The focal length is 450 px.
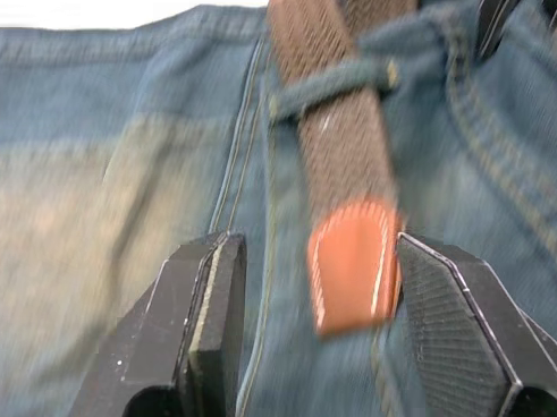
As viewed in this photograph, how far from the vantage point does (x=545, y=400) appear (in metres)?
0.054

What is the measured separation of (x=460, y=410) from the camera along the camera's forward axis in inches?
2.60

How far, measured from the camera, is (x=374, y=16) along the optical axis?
0.637ft

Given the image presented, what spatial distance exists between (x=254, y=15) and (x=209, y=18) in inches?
1.05

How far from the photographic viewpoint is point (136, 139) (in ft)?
0.665

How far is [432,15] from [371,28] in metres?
0.025

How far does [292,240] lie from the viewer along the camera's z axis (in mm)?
145

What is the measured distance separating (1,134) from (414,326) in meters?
0.245

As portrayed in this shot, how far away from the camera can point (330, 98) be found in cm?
16.8

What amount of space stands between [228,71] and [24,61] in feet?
0.495

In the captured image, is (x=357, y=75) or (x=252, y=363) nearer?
(x=252, y=363)

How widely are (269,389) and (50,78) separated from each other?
230 mm

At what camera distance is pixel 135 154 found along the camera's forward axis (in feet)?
0.646

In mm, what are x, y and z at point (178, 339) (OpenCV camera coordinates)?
(-14, 18, 61)

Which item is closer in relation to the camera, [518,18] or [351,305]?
[351,305]

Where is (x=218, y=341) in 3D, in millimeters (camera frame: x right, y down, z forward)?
(-8, 18, 60)

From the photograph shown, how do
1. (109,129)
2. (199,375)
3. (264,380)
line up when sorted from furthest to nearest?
1. (109,129)
2. (264,380)
3. (199,375)

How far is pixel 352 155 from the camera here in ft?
0.483

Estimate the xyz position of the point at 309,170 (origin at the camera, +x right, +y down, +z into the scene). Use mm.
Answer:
(11, -13, 158)

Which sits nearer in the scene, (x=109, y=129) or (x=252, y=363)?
(x=252, y=363)

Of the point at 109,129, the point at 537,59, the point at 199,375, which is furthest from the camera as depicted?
the point at 109,129

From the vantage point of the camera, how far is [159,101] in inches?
8.42

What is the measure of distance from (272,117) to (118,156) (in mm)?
72
